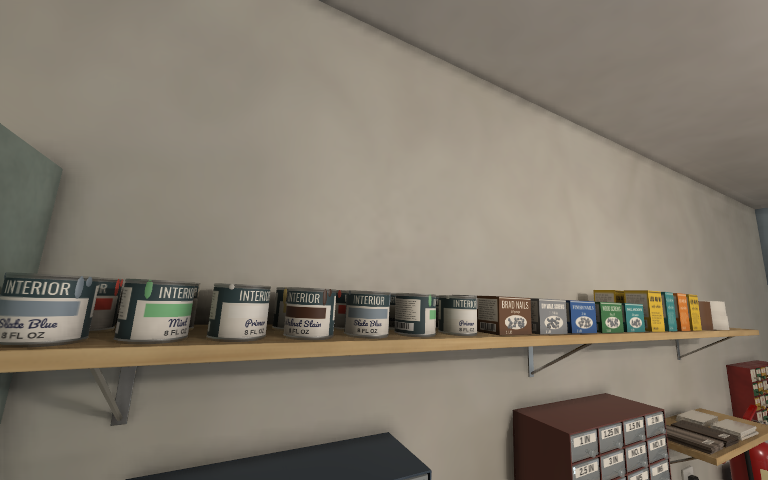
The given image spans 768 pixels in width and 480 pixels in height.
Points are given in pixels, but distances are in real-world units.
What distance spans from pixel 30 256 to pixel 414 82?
2.789ft

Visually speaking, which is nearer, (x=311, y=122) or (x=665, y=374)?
(x=311, y=122)

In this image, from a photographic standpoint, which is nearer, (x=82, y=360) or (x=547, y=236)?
(x=82, y=360)

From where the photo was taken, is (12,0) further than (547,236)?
No

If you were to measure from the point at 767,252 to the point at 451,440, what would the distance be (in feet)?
8.94

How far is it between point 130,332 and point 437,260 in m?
0.62

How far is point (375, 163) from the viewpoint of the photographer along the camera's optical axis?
752 millimetres

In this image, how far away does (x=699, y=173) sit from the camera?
158.2 centimetres

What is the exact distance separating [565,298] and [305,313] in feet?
3.06

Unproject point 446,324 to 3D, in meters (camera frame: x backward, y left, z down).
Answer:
(-0.569, -0.116, 0.157)

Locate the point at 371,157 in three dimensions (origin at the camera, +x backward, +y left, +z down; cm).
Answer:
(-74.9, 3.1, -20.2)

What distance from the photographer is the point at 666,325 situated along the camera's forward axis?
900 millimetres

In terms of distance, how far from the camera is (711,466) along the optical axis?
132.9cm

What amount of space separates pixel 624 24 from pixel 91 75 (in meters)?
1.15

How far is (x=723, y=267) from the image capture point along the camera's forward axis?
5.569 feet

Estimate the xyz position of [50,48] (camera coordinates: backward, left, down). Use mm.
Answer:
(-498, 543, -312)

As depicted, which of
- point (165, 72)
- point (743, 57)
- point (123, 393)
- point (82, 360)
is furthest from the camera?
point (743, 57)

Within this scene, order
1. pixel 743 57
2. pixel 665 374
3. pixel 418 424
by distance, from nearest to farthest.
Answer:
pixel 418 424 < pixel 743 57 < pixel 665 374

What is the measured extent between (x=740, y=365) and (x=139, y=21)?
2658 mm

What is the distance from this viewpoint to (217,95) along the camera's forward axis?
0.60 m

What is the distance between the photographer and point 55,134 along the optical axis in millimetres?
486

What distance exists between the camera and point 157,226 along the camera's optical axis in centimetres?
53.2

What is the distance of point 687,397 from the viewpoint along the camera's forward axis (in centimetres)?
131.3
